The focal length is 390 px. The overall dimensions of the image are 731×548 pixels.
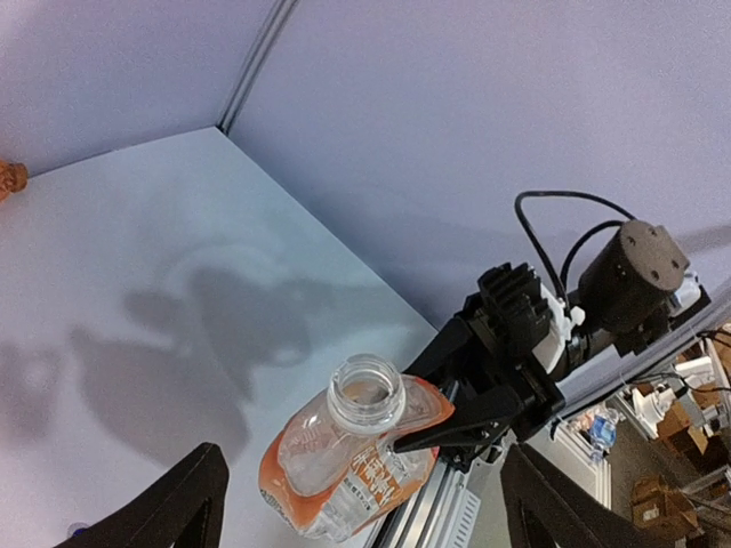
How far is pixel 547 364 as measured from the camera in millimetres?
215

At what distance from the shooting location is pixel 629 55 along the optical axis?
46.0 cm

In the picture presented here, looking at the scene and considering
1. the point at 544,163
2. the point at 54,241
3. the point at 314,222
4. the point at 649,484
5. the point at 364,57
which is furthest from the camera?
the point at 649,484

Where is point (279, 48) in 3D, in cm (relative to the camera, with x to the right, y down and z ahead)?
(-17.3, -45.5, 70.8)

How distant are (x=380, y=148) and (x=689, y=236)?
60.4 centimetres

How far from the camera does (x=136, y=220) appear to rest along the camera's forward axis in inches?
20.13

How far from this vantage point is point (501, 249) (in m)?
0.691

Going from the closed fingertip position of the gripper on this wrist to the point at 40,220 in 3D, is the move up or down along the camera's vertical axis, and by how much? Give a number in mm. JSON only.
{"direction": "up", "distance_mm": 117}

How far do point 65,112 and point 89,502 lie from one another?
515mm

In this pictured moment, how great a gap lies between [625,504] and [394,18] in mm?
3238

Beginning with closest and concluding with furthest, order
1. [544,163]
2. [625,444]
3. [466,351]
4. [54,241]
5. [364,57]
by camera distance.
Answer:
[466,351] → [54,241] → [544,163] → [364,57] → [625,444]

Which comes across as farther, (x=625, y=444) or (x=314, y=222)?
(x=625, y=444)

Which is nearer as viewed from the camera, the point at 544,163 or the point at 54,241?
the point at 54,241

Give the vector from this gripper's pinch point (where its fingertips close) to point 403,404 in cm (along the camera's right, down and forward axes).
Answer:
(1.6, 0.1, 5.3)

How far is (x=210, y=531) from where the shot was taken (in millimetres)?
80

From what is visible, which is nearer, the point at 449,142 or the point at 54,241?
the point at 54,241

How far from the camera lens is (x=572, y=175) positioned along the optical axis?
58.4 cm

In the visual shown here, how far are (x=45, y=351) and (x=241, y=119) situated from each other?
65.4 centimetres

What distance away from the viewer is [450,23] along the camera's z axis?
56.2 cm

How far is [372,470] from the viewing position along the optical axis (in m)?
0.206

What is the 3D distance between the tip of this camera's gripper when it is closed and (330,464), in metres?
0.073

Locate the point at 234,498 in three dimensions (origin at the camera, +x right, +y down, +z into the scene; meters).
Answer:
(-0.141, 0.254, 0.360)

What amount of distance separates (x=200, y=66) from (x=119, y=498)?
27.14 inches

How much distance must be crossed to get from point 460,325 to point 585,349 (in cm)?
10.2

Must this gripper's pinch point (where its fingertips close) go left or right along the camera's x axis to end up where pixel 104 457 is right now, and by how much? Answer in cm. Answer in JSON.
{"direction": "left", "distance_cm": 26.5}

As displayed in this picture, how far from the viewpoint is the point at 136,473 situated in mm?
316

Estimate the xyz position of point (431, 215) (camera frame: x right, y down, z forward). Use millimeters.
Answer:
(129, -99, 723)
